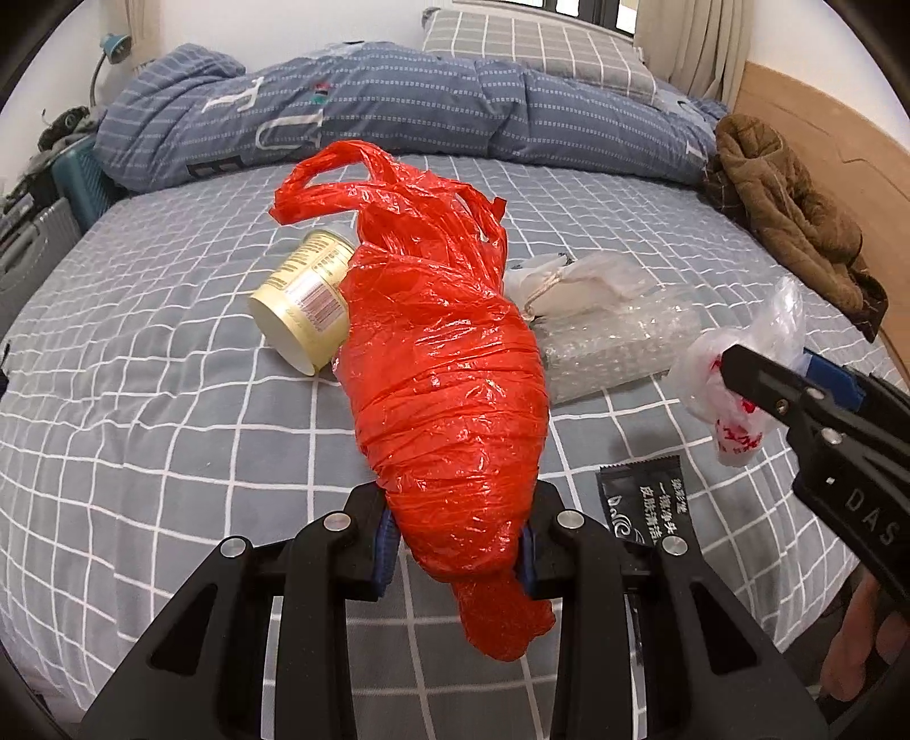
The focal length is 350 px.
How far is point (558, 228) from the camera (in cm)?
40.9
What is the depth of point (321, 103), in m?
0.478
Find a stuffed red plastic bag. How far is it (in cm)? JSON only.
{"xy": [444, 365], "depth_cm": 8.9}
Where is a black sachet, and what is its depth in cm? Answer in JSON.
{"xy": [646, 501], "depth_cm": 17.0}
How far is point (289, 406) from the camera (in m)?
0.203
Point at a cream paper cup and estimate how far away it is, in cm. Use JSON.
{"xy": [305, 302], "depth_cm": 17.8}
